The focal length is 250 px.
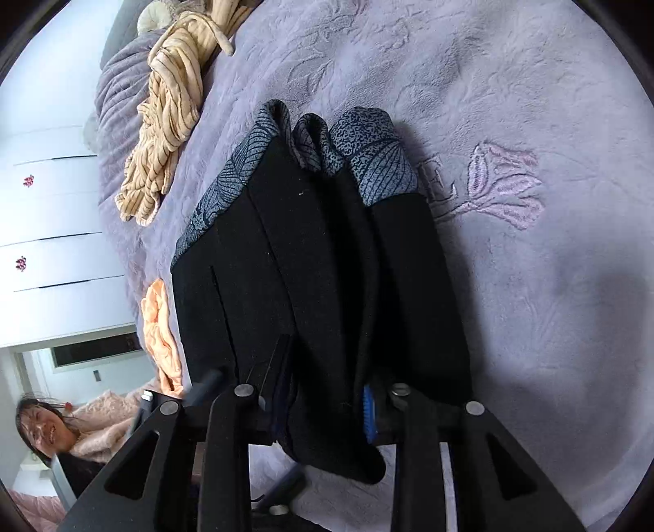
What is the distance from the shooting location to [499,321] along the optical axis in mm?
94

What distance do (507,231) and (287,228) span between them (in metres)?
0.101

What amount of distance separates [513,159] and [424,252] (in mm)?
60

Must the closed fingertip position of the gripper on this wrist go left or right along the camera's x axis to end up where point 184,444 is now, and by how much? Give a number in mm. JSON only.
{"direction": "left", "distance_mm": 42}

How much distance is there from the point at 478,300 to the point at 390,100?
0.373 feet

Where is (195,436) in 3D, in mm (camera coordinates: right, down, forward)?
(-40, 52, 61)

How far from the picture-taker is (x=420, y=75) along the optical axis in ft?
0.306

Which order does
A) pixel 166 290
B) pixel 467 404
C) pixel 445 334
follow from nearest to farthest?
pixel 467 404 → pixel 445 334 → pixel 166 290

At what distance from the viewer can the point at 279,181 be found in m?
0.116

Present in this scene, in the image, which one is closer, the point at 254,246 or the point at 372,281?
the point at 372,281

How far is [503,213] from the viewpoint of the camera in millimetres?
84

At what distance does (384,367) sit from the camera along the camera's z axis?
92mm

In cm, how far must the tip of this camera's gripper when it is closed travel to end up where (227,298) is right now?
8.5

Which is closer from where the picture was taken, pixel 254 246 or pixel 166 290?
pixel 254 246

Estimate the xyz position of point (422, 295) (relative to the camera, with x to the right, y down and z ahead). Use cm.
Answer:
(3.9, 0.8, 9.0)

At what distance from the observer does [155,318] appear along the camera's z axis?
61.6 cm

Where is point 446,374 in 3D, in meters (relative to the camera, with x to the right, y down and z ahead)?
(0.051, 0.041, 0.087)

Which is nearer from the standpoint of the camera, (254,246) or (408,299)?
(408,299)

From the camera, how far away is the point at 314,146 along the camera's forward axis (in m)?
0.111

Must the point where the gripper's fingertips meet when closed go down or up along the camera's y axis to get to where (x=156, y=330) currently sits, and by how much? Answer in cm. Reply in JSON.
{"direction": "down", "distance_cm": 12.1}

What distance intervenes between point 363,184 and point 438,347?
7.2 centimetres

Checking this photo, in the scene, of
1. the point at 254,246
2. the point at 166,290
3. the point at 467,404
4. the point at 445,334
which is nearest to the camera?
the point at 467,404

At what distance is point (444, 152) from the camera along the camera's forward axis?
0.097 meters

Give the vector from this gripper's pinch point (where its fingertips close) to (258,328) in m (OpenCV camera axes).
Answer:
(-0.039, -0.003, 0.019)

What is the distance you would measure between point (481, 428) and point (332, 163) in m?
0.116

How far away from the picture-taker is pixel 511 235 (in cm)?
8.4
